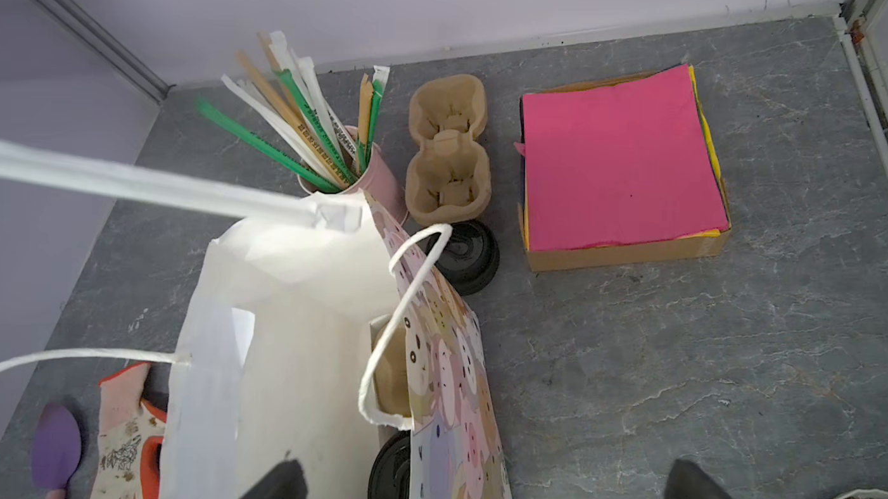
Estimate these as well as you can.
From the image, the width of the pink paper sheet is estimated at 198 mm.
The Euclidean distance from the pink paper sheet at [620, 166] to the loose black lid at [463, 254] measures 203 mm.
